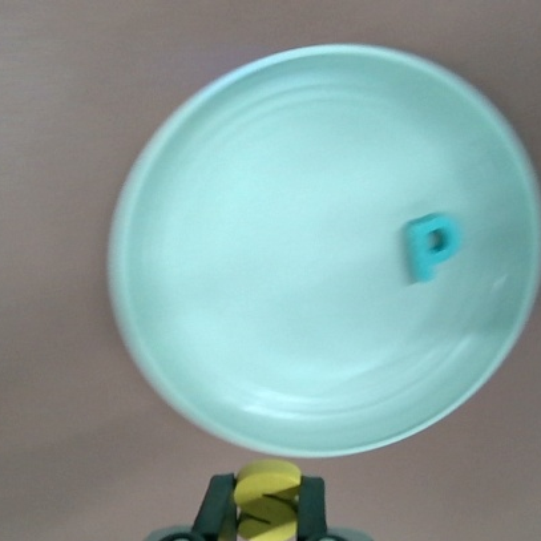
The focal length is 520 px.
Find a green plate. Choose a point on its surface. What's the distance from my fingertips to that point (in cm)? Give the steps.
Where the fingertips would meet: at (269, 508), depth ~ 16.4 cm
Green plate: at (275, 309), depth ~ 26.4 cm
Forward = object depth - fingertip depth = 26.4 - 16.4 = 10.0 cm
Right of the fingertips ~ -0.4 cm
Down from the fingertips ~ -6.6 cm
Distance = sqrt(forward**2 + right**2 + down**2) = sqrt(10.0**2 + (-0.4)**2 + (-6.6)**2) = 12.0 cm
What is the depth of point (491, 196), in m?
0.242
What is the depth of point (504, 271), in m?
0.256
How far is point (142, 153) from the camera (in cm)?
23.0
